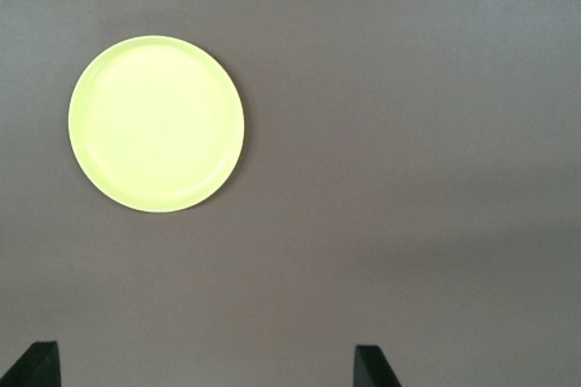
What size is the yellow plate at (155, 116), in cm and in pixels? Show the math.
Physical span ≈ 18.3 cm
Opposite edges: (156, 36), (156, 210)
Span in the image = 210 − 36 = 174 px
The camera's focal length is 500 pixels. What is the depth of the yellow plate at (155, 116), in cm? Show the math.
Distance = focal length × physical span / span in the image = 500 × 18.3 / 174 = 52.6 cm
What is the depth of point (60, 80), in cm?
53.1
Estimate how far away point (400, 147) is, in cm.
53.2
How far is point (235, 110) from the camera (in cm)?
52.1
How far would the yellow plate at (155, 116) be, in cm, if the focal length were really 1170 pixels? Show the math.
Distance = focal length × physical span / span in the image = 1170 × 18.3 / 174 = 123.1 cm
